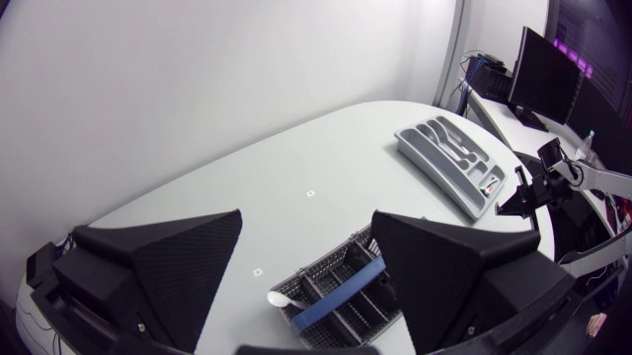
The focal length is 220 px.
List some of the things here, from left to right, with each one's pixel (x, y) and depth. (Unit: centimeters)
- white spoon: [278, 300], 27.0 cm
- gray cutlery tray: [359, 320], 32.6 cm
- gray cutlery tray: [463, 170], 57.7 cm

